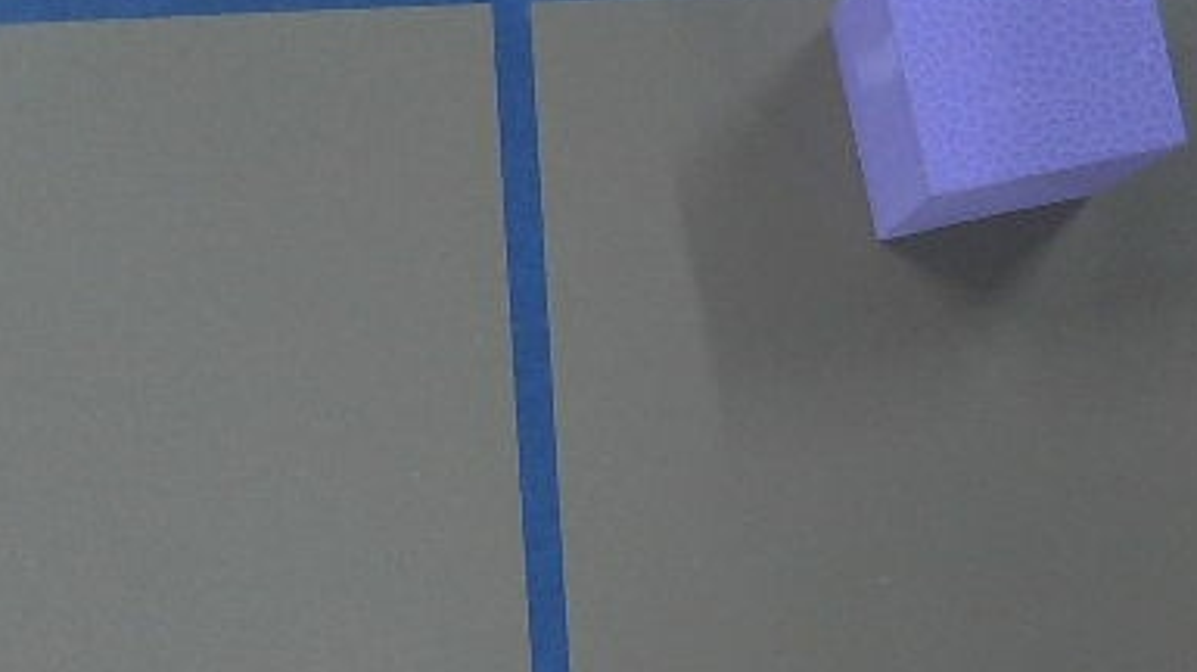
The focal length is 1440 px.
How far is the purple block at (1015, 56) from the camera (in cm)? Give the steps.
Real span ≈ 7.6 cm
Endpoints: (849, 93), (1162, 25)
Span in pixels = √((1162 - 849)² + (93 - 25)²) = 320 px
Depth = focal length × real span / span in pixels = 1440 × 7.6 / 320 = 34.2 cm
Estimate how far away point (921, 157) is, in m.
0.325
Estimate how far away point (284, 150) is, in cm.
37.5
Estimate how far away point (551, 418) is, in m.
0.377
